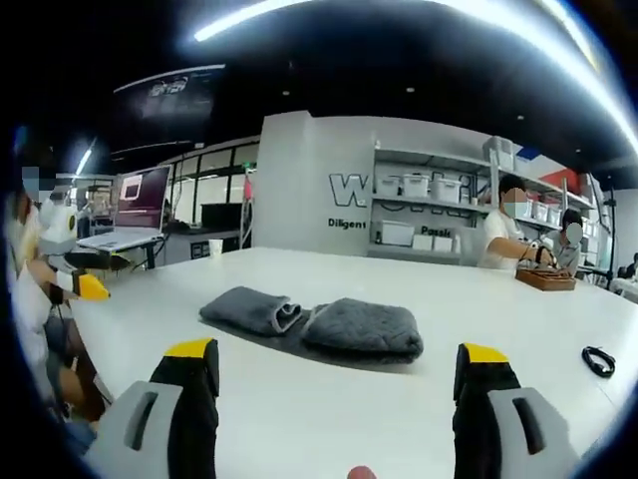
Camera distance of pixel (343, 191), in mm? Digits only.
2839
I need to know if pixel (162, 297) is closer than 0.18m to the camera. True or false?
False.
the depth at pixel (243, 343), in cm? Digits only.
29.1
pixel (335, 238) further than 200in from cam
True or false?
False.
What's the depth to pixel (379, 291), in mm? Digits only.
602
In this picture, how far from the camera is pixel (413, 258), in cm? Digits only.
265.9
